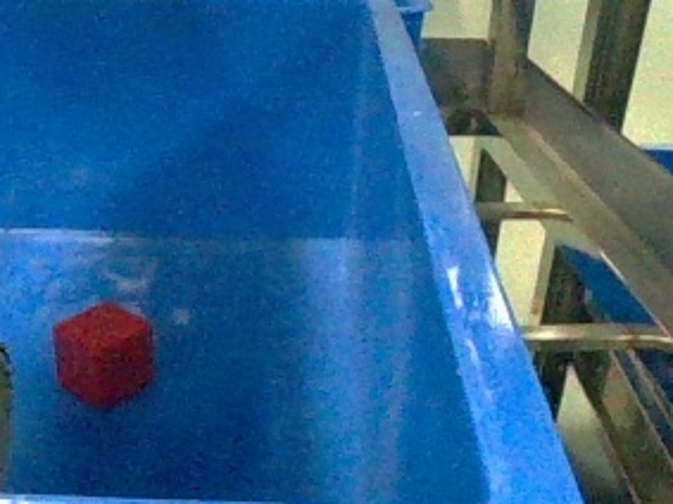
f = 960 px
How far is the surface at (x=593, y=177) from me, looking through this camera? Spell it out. eighty-four centimetres
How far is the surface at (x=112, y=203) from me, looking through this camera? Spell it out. sixty-five centimetres
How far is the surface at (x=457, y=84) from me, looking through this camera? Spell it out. one hundred eight centimetres
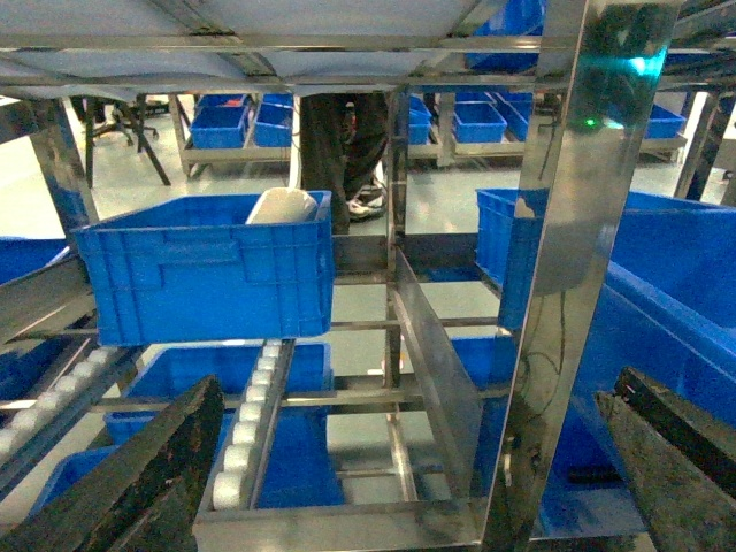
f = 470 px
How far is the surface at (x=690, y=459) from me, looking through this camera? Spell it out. eight centimetres
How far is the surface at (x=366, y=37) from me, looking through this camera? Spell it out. forty-one centimetres
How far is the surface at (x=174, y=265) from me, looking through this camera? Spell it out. fifty-nine centimetres
